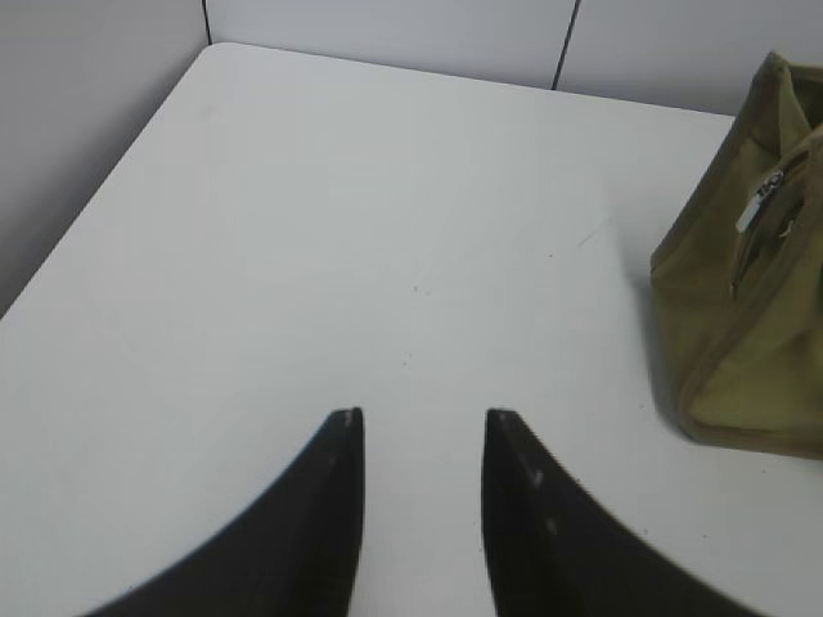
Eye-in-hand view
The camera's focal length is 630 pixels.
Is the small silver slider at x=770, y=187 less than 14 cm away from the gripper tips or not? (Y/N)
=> N.
